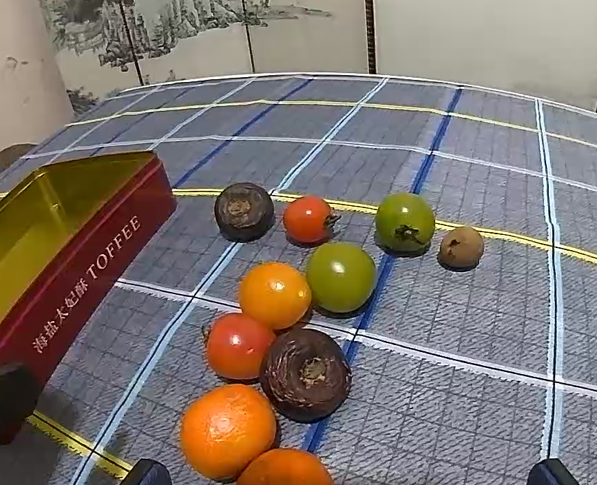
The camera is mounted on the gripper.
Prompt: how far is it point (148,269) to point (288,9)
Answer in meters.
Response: 0.969

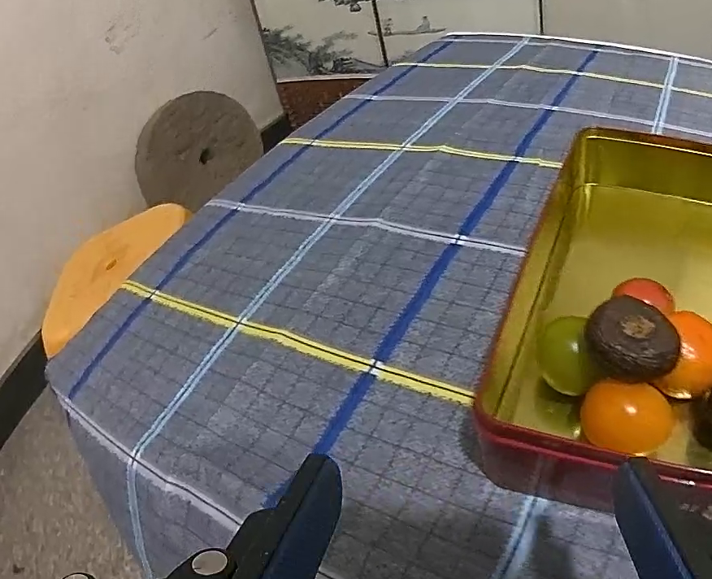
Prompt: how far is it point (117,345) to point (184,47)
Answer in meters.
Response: 1.477

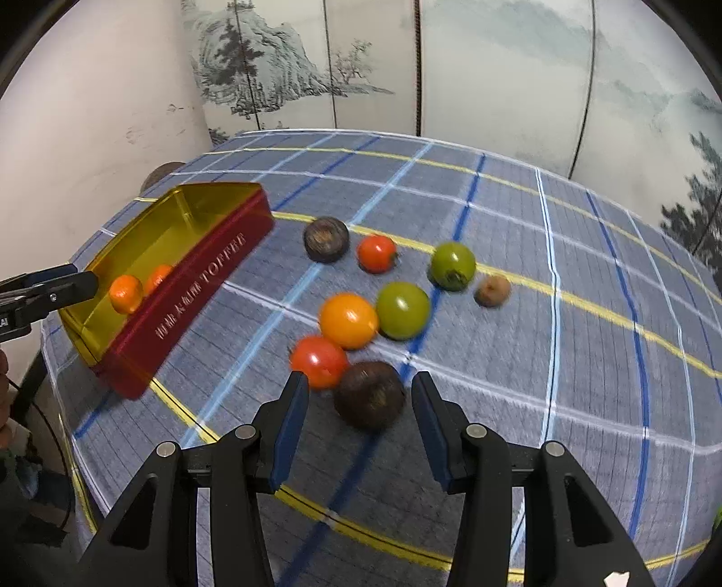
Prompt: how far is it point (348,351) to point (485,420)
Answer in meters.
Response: 0.099

